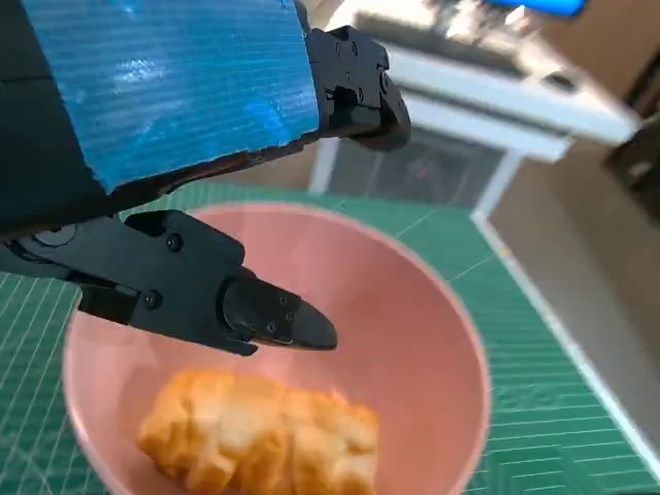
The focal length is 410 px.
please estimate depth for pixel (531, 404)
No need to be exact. It's roughly 31 cm from the lens.
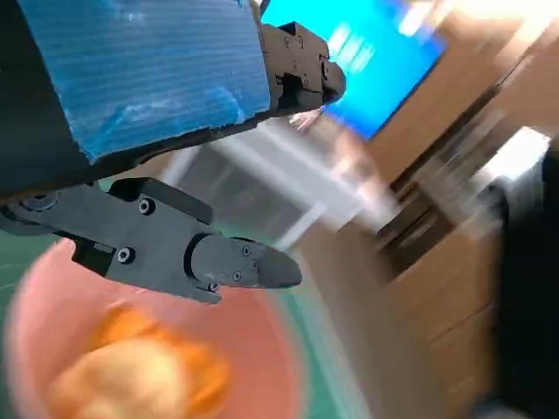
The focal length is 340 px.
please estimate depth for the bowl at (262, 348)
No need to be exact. It's roughly 29 cm from the lens.
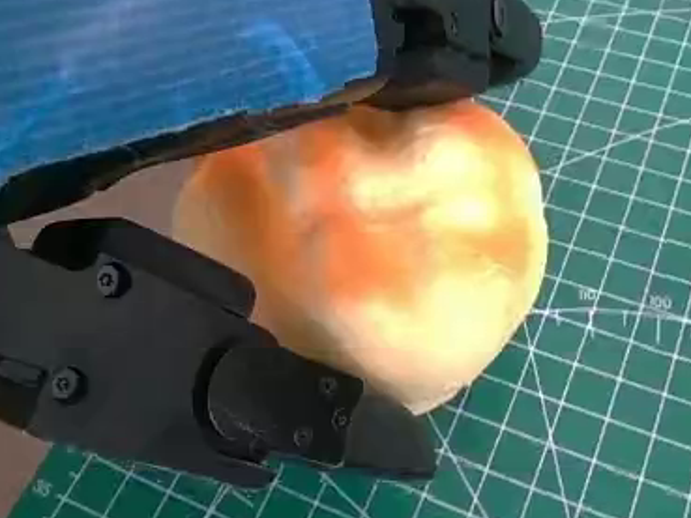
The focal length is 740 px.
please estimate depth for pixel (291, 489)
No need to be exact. It's roughly 15 cm from the lens.
